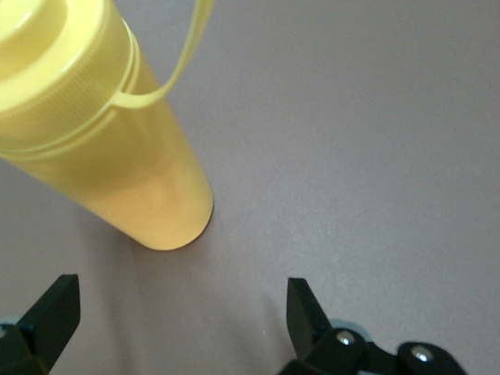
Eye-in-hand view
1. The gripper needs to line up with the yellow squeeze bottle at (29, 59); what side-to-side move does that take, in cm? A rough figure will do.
3 left
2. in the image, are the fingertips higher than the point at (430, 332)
yes
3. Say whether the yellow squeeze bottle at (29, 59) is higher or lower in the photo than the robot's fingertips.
higher
